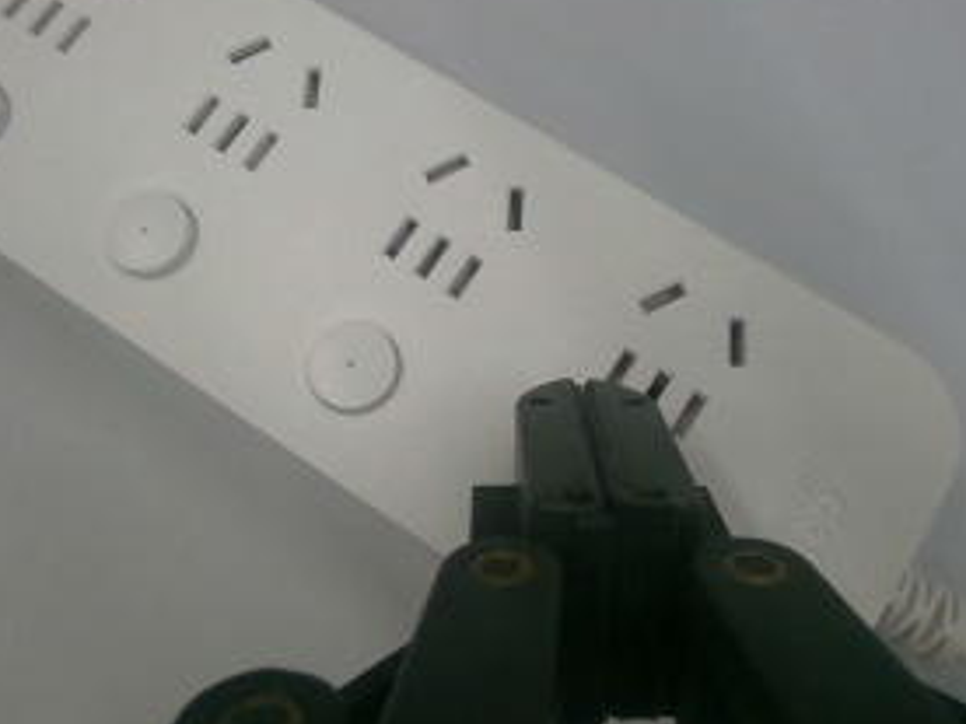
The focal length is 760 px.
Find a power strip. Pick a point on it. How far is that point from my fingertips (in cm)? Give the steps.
Where the fingertips would meet: pixel (556, 439), depth ~ 11.2 cm
Power strip: pixel (341, 239), depth ~ 12.7 cm
Forward = object depth - fingertip depth = 12.7 - 11.2 = 1.5 cm
Right of the fingertips ~ -3.5 cm
Down from the fingertips ~ -3.2 cm
Distance = sqrt(forward**2 + right**2 + down**2) = sqrt(1.5**2 + (-3.5)**2 + (-3.2)**2) = 5.0 cm
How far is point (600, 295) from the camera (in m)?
0.123
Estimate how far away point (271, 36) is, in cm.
13.4
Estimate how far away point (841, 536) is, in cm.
11.4
